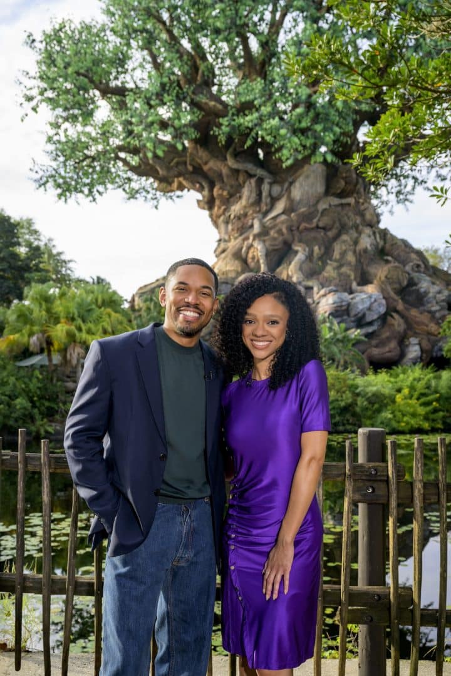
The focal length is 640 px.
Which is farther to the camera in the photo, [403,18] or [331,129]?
[331,129]

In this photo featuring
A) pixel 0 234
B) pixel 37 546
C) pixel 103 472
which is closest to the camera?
pixel 103 472

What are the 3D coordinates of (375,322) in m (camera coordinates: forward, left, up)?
(20.56, -4.82, 0.49)

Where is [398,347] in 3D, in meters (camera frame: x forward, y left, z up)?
(20.91, -5.66, -0.32)

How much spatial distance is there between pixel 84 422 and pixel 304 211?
20.6 m

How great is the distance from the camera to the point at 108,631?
2.50 m

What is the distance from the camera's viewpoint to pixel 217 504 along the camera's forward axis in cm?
270

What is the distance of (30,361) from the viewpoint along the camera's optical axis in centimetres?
1647

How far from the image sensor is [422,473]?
3.18 meters

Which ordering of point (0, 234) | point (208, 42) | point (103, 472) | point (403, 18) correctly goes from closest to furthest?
point (103, 472) → point (403, 18) → point (208, 42) → point (0, 234)

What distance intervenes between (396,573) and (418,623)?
0.31 metres

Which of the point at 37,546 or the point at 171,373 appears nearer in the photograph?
the point at 171,373

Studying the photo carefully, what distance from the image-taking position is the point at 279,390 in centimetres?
256

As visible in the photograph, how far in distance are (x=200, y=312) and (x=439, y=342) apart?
1996 cm

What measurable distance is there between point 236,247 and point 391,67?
1776 cm

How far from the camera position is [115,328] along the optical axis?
17641mm

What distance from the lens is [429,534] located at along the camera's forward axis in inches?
307

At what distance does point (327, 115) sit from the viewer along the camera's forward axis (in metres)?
18.9

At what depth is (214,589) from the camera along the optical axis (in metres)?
2.68

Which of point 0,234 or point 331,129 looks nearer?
point 331,129

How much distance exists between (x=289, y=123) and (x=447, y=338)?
8.68m

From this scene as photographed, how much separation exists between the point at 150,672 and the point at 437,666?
4.96ft

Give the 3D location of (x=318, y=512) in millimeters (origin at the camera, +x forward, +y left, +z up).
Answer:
(2590, -376, -708)
